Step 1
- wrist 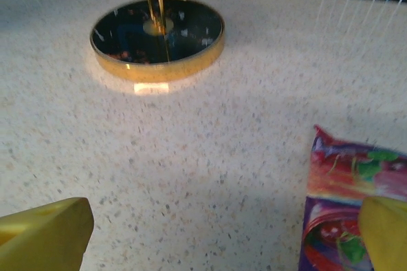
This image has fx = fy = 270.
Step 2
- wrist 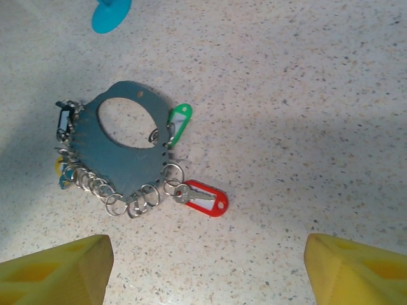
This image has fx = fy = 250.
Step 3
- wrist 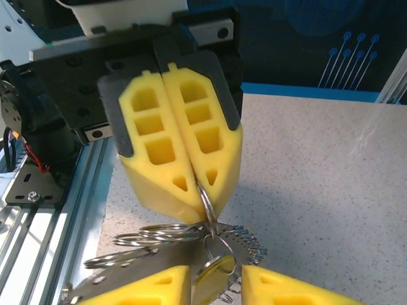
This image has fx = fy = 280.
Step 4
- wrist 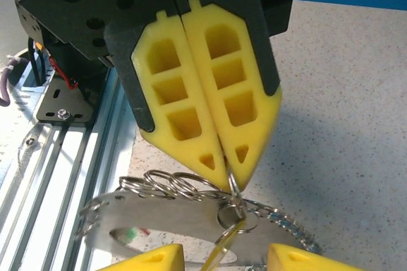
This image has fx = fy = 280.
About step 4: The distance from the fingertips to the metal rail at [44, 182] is 29.8 cm.
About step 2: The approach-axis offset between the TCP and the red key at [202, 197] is 10.9 cm.
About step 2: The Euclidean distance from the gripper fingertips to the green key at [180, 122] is 17.1 cm.
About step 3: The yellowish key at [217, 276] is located 1.9 cm from the end effector's fingertips.
